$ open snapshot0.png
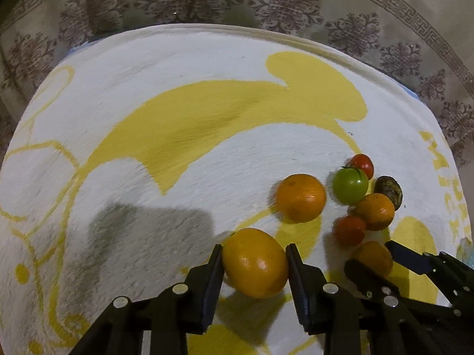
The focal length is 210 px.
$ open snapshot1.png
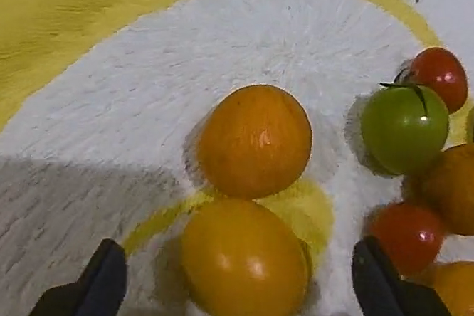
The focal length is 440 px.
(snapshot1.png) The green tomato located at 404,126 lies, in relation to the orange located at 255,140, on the right side of it in the image.
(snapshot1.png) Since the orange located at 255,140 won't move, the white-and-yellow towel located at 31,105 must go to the right in the image to meet it.
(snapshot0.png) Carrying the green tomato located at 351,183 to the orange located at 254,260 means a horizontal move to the left in the frame.
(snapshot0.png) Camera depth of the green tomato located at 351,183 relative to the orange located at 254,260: farther.
